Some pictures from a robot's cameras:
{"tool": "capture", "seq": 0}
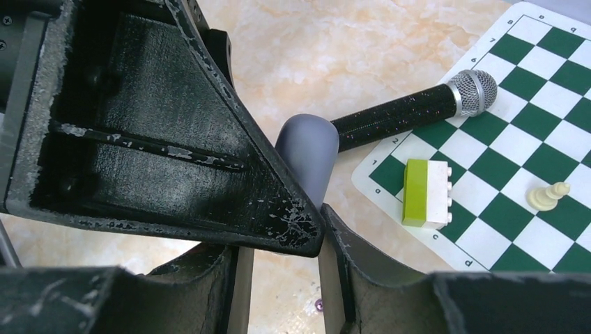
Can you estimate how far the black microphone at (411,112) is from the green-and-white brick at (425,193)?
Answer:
They're about 3.6 inches apart.
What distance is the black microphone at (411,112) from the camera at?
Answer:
The camera is 12.9 inches from the black microphone at (411,112).
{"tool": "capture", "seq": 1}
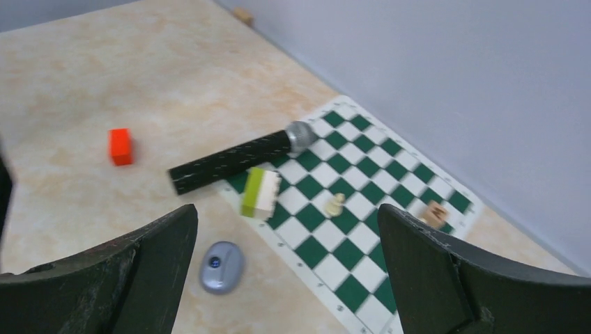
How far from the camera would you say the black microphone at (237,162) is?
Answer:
Looks like 17.2 inches.
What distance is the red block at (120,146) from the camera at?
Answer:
Looks like 16.7 inches.
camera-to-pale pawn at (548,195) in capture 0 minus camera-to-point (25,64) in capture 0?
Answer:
About 8.0 inches further away.
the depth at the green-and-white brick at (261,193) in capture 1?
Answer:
About 16.4 inches.
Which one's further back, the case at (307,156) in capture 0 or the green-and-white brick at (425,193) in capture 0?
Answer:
It's the green-and-white brick.
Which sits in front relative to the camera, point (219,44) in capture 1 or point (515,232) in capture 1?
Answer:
Point (515,232) in capture 1, I think.
